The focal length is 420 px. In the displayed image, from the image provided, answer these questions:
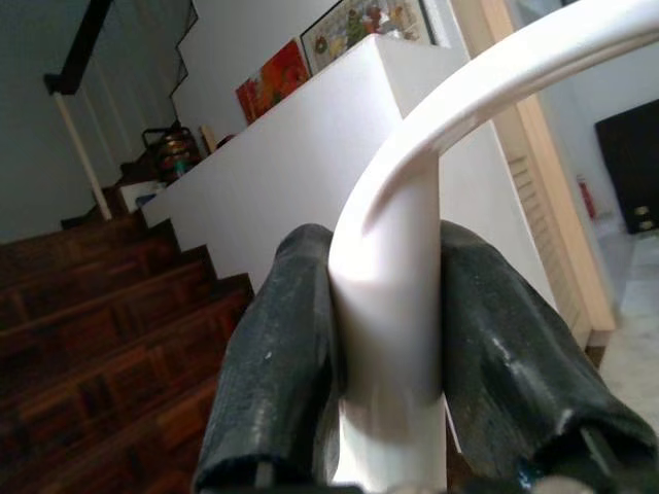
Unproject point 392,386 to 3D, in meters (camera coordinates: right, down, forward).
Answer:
(0.011, 0.027, 0.075)

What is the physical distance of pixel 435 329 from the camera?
0.239 ft

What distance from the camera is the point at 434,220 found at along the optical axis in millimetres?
69

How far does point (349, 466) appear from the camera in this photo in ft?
0.27

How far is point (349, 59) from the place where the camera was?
36.51 inches

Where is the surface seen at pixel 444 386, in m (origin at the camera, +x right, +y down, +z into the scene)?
(0.021, 0.028, 0.077)

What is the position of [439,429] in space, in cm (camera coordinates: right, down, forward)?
(2.1, 3.7, 8.0)

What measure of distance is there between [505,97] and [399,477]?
0.07 metres

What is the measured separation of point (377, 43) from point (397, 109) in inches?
5.94

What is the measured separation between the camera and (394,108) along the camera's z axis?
2.928ft

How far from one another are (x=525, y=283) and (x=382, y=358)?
0.090 ft

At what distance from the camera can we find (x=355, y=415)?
78 millimetres

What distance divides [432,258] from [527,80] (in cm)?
3.0

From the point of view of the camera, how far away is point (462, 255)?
0.07 metres

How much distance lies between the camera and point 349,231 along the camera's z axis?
0.07 metres

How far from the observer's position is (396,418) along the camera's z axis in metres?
0.08

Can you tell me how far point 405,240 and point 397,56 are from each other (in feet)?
3.20
